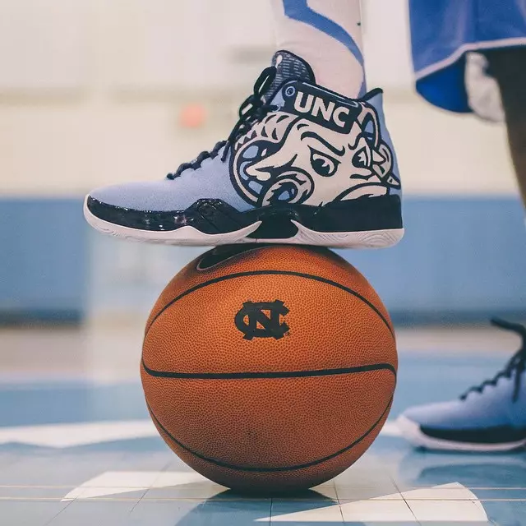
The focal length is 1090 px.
Find the true width of the basketball. Use inches.
9.3
Length of the basketball shoe at (274, 174), in inches?
12.0
Length of the straight line joining the basketball shoe at (274, 174) and the white midsole at (244, 233), in inches?
2.5
If you measured straight from the shoe toe box at (141, 196) to the basketball at (269, 366) with a ruler, what would you get, in inches?
8.0
Looking at this picture, how long is the white midsole at (244, 233), in inches?
11.9
